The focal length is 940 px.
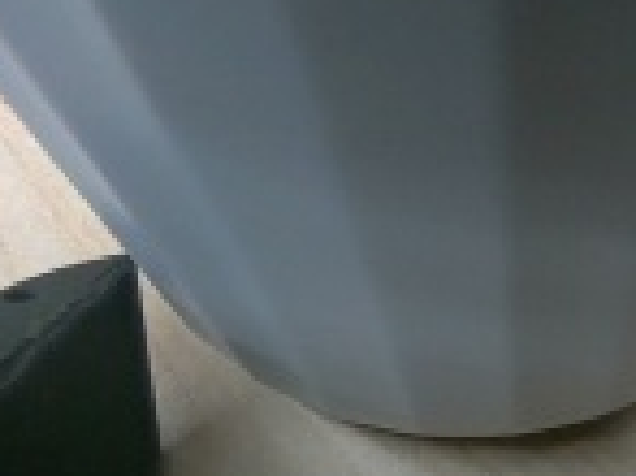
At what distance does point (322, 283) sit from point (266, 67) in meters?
0.023

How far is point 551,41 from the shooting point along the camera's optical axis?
0.145 ft

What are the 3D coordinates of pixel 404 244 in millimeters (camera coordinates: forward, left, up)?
(61, -6, 0)

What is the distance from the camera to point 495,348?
73 mm

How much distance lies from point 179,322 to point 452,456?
0.033 m

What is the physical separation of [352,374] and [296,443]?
0.079 feet

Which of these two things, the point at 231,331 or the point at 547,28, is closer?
the point at 547,28

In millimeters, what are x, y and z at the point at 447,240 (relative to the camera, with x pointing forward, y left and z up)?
(60, -8, 0)

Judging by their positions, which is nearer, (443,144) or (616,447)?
(443,144)

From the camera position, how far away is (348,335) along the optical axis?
74mm

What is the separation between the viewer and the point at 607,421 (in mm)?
97

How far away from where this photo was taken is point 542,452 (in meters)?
0.097

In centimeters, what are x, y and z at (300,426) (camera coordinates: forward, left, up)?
(10.4, 0.1, -2.0)

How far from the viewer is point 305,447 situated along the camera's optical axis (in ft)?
0.337

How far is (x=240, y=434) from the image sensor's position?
0.105m

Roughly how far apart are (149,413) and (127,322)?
11 millimetres

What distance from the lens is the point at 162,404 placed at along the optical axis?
0.356 ft

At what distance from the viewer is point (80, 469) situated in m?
0.078

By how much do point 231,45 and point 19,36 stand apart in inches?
0.51
